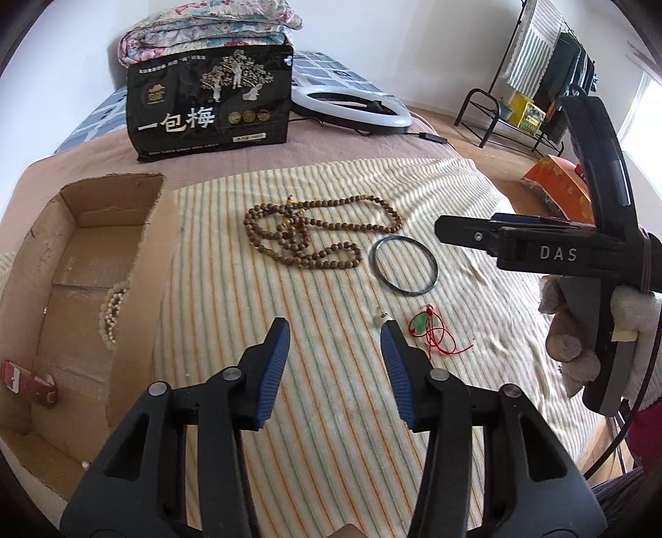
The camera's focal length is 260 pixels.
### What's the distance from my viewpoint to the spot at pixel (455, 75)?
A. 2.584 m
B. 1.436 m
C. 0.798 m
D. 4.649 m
B

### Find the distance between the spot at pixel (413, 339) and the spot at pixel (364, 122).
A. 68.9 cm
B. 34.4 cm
B

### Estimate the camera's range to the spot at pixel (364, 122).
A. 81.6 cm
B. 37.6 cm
B

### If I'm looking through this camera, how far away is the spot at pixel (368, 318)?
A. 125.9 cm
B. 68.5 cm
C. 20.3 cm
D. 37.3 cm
C

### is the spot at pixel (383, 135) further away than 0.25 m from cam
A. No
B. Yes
B

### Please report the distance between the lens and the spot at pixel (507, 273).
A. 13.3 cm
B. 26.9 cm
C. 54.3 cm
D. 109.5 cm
B

